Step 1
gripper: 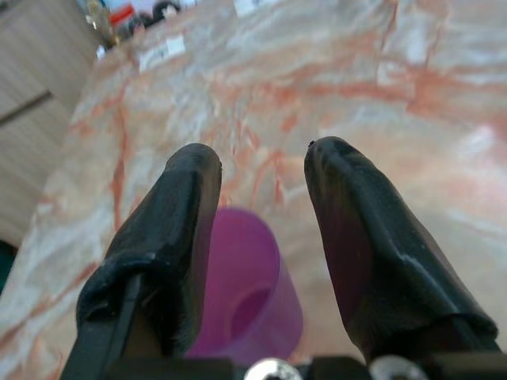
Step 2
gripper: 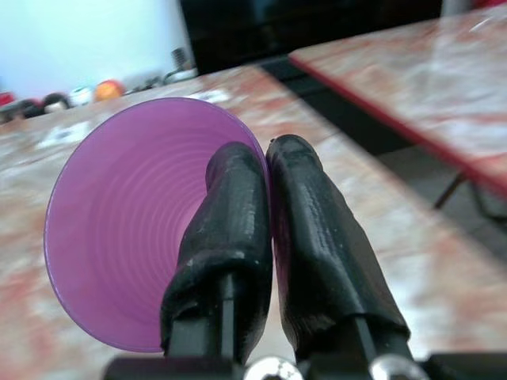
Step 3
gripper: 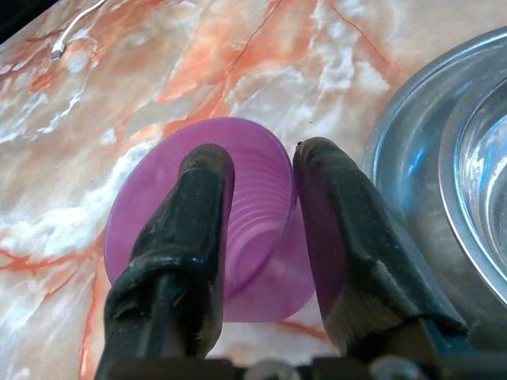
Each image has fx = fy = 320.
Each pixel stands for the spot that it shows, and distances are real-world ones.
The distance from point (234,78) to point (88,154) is 0.154 m.
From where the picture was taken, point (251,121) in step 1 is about 0.369 m away.
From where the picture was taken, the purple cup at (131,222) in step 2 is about 0.128 m away.
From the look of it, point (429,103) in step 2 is 0.428 m from the camera.
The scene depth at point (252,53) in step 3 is 0.300 m.
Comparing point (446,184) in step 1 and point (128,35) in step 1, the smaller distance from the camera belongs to point (446,184) in step 1.
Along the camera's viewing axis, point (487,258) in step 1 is 0.185 m out.
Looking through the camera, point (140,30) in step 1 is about 1.168 m away.
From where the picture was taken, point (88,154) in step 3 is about 0.301 m away.
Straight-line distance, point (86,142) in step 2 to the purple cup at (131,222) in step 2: 0.036 m.
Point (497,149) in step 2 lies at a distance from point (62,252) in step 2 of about 0.378 m.
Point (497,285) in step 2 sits 0.211 m from the camera.
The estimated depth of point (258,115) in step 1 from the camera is 0.369 m.
